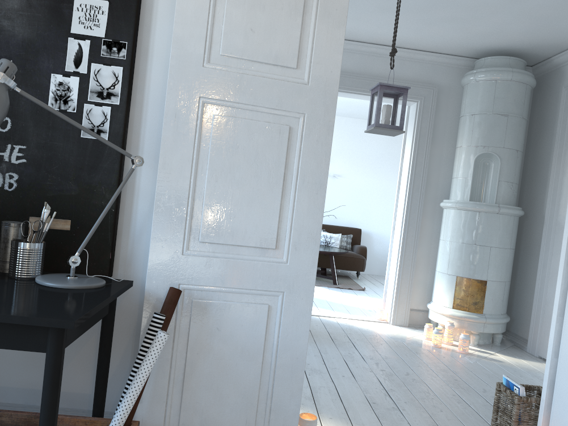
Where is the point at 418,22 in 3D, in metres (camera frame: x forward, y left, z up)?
(4.38, -1.16, 1.65)

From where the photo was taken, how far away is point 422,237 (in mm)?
5251

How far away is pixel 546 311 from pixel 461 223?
107 cm

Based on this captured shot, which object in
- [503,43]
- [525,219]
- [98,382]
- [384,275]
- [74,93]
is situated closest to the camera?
[98,382]

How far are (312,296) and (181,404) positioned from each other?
66 cm

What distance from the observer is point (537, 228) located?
4905mm

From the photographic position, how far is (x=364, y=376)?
3447mm

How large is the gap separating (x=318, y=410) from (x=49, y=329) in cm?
185

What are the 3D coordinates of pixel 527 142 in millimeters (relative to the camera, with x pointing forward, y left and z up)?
(5279, -2552, 743)

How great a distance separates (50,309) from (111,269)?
66 cm

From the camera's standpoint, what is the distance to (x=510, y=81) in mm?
4672

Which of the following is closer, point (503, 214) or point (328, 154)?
point (328, 154)

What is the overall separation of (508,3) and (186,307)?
11.1ft

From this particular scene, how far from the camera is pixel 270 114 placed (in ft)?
6.51

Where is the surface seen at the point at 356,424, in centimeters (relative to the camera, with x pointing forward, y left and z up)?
(266, -38, -113)

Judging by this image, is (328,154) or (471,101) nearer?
(328,154)

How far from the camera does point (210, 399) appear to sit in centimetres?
197

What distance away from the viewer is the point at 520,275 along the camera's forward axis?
16.7 ft

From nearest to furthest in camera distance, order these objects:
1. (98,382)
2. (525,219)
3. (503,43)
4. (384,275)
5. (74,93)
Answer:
(98,382) < (74,93) < (503,43) < (525,219) < (384,275)

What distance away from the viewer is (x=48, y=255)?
1990 mm

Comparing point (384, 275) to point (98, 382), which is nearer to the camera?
point (98, 382)

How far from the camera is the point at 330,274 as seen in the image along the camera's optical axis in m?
8.56

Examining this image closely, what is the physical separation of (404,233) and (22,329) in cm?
431
